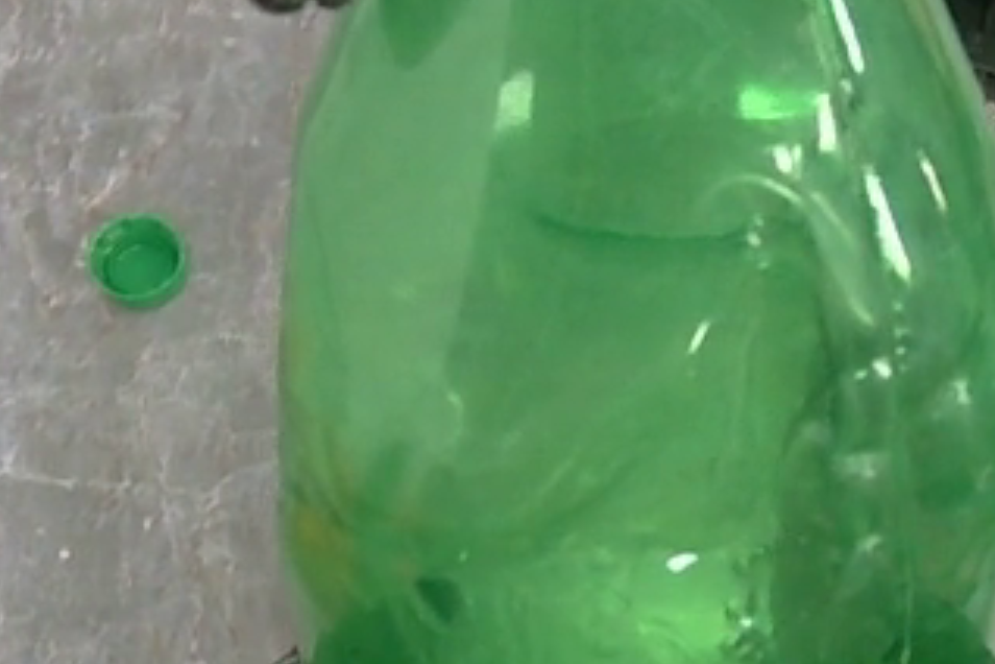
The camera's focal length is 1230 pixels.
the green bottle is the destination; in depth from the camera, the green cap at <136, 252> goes closer
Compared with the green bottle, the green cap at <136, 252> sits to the left in the photo.
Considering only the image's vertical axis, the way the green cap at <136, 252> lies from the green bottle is up.
